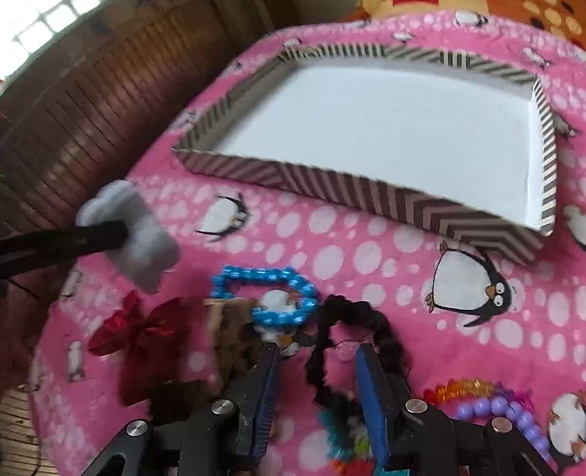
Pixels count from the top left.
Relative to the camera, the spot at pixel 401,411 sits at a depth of seven centimetres.
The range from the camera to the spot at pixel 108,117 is forty-two centimetres.
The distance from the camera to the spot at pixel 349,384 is fourteen centimetres.
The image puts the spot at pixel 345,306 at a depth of fifteen centimetres.
